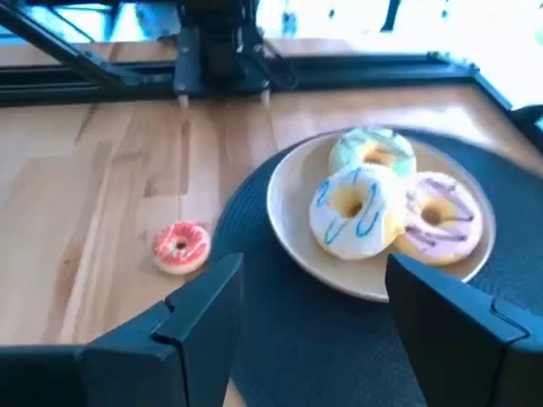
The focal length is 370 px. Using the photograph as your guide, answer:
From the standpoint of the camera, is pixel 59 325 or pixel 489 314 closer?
pixel 489 314

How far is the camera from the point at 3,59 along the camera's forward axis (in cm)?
52.8

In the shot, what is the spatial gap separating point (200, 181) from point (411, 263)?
314mm

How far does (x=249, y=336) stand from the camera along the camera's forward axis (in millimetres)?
268

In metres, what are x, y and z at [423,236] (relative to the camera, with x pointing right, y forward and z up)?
(0.122, 0.287, -0.027)

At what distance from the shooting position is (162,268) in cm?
30.5

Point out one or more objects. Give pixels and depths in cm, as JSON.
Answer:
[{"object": "beige plate", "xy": [328, 263], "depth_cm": 29.4}]

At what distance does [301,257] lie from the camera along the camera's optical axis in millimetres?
291

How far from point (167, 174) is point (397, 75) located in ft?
1.15

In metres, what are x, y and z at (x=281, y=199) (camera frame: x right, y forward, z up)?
(0.009, 0.337, 0.004)

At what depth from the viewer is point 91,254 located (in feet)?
1.06

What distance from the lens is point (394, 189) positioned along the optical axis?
11.22 inches

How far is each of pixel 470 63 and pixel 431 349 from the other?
0.58 meters

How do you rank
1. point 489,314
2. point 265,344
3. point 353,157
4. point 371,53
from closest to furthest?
point 489,314 < point 265,344 < point 353,157 < point 371,53

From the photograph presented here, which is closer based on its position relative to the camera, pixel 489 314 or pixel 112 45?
pixel 489 314

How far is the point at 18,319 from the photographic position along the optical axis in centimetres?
28.3

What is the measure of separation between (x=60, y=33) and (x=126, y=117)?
0.12 meters

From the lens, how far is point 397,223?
0.922ft
